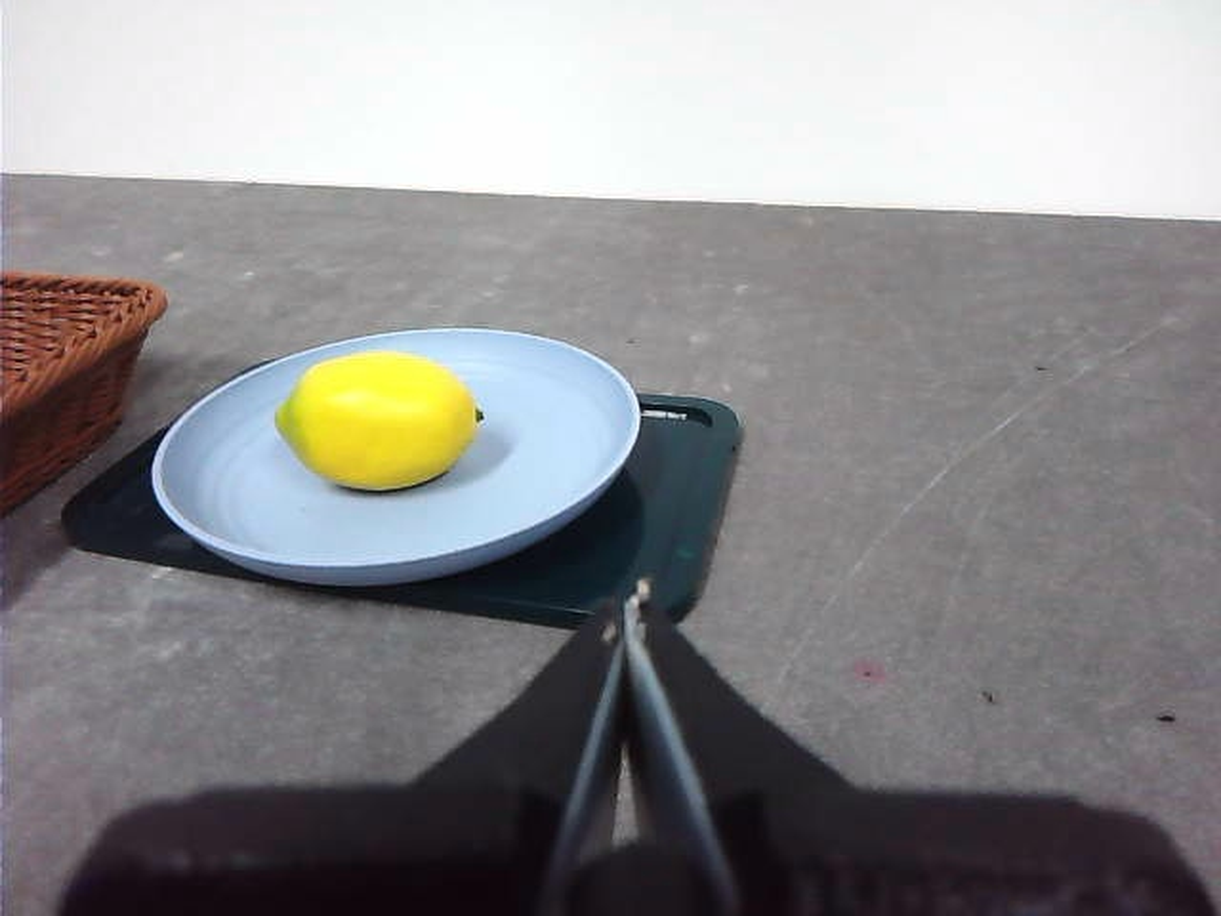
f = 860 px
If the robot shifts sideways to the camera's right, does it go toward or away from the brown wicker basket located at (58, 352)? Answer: away from
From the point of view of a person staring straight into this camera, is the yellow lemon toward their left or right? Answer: right
